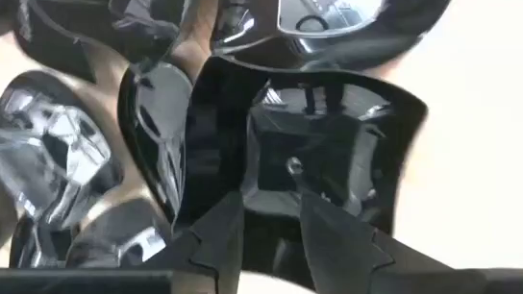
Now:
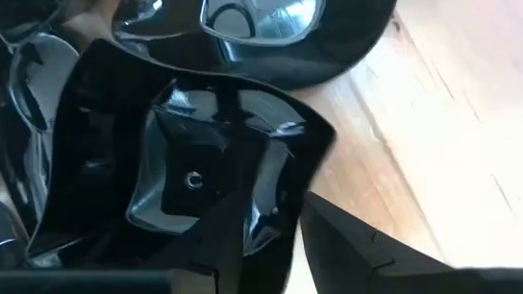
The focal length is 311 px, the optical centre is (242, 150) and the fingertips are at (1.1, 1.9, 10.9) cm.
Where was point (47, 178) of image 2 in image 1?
[176, 180]
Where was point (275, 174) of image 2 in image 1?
[368, 155]
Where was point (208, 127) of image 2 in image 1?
[300, 118]
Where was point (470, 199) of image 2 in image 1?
out of view
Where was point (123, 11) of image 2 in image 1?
[219, 33]
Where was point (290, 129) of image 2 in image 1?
[378, 111]
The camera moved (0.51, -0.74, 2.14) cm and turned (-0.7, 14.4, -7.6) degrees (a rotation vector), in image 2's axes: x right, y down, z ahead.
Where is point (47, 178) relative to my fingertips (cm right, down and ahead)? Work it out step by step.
Same point in image 1: (176, 180)
Lens distortion: small
With the camera's turn undone = (176, 180) rotated by (0.7, -14.4, 7.6) degrees = (84, 163)
Shift in x = 84 − 47 = 37 px
Pixels from centre = 84 − 242 = -158 px
Depth = (focal length × move right − pixels from centre × move ahead) / shift = (311 × 0.51 − (-158) × 2.14) / 37 = (158.61 − (-338.12)) / 37 = 496.73 / 37 = 13.4 cm
Right of the camera = (x − centre x) × depth / focal length = (47 − 242) × 13.4 / 311 = -8.4 cm
Down from the camera = (y − centre y) × depth / focal length = (178 − 150) × 13.4 / 311 = 1.2 cm
From the fingertips = (right, down, depth) − fingertips = (-8.4, 1.2, 13.4) − (1.1, 1.9, 10.9) = (-9.5, -0.7, 2.5) cm
If I closed now, would that point be between the fingertips? no
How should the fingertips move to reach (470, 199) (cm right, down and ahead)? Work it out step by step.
Same point in image 1: out of view, so can't triangulate
Estimated depth ≈ 12.3 cm
Right of the camera = (x − centre x) × depth / focal length = (470 − 242) × 12.3 / 311 = 9.0 cm
Down from the camera = (y − centre y) × depth / focal length = (199 − 150) × 12.3 / 311 = 1.9 cm
From the fingertips = (right, down, depth) − fingertips = (9.0, 1.9, 12.3) − (1.1, 1.9, 10.9) = (7.9, 0.0, 1.4) cm
If I closed now, would that point be between the fingertips? no
